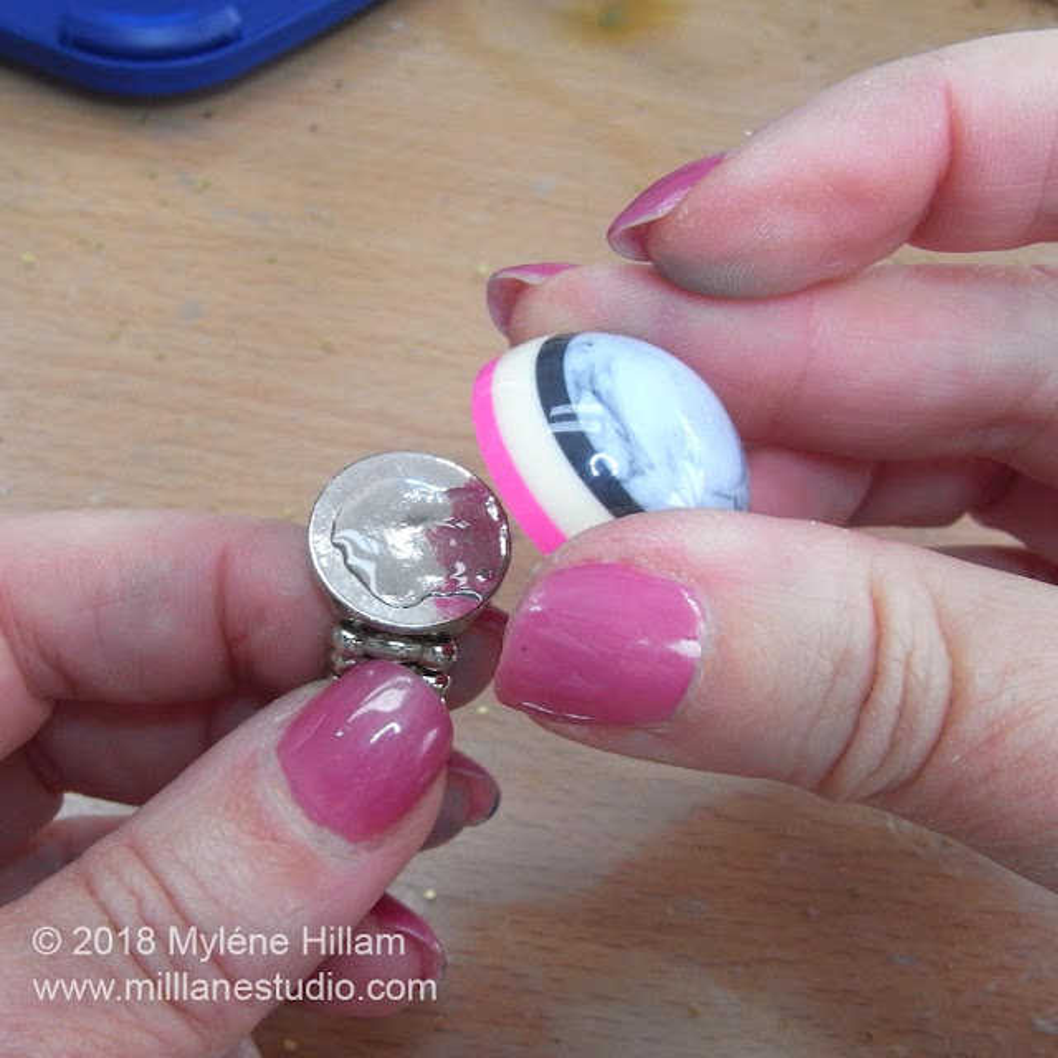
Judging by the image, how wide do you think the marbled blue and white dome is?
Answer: 2.1 centimeters
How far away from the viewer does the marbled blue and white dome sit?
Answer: 13.3 centimeters
